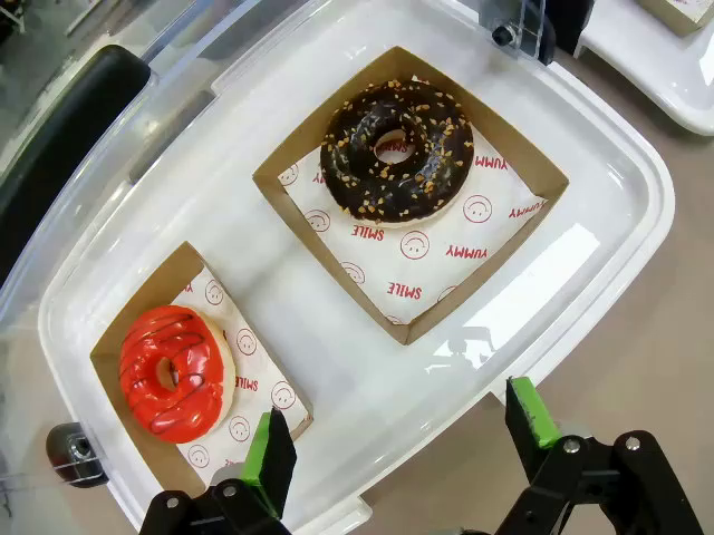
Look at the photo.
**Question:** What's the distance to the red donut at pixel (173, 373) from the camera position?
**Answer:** From the lens, the red donut at pixel (173, 373) is about 10.0in away.

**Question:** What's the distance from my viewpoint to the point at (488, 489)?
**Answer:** The point at (488, 489) sits 8.7in from the camera.

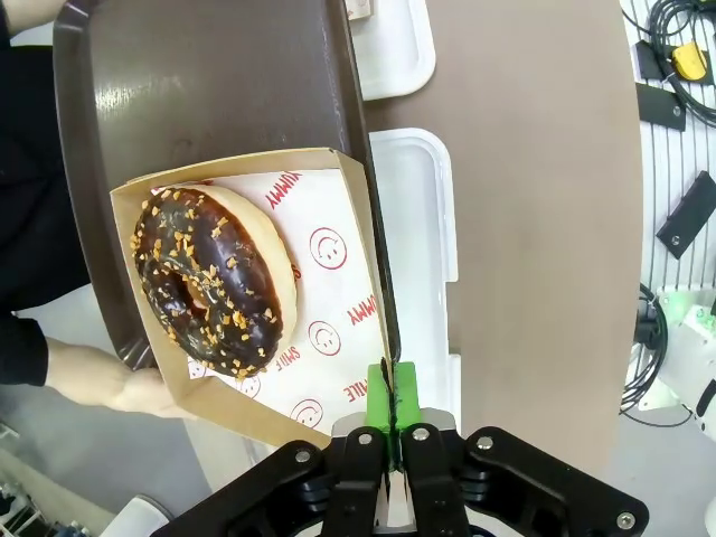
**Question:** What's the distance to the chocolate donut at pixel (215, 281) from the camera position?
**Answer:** From the lens, the chocolate donut at pixel (215, 281) is about 5.7in away.

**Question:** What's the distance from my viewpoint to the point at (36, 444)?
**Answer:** The point at (36, 444) sits 112.2in from the camera.

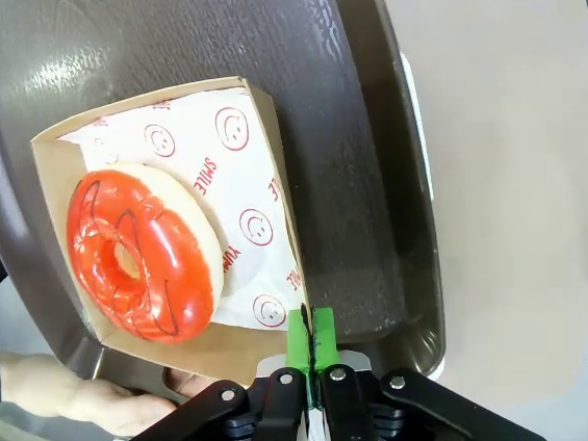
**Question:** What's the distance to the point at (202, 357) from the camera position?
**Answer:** From the lens, the point at (202, 357) is about 7.2in away.

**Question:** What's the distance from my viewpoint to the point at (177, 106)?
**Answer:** The point at (177, 106) sits 5.9in from the camera.

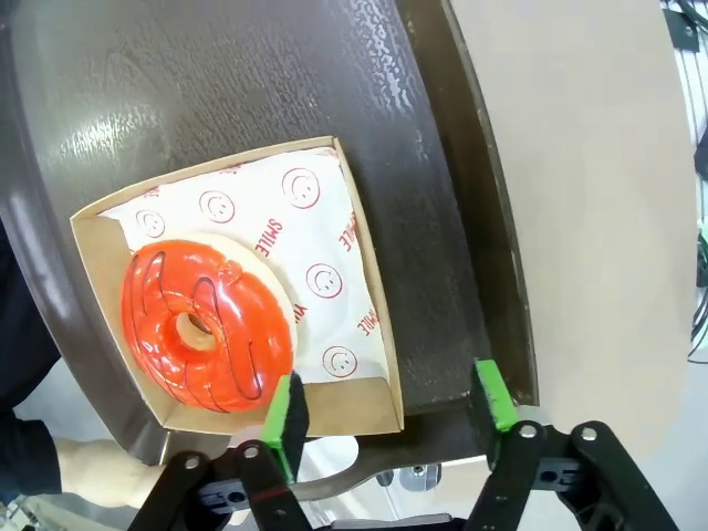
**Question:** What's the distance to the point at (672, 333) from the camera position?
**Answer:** From the lens, the point at (672, 333) is about 15.6in away.

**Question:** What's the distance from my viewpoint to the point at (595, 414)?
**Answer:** The point at (595, 414) sits 17.9in from the camera.

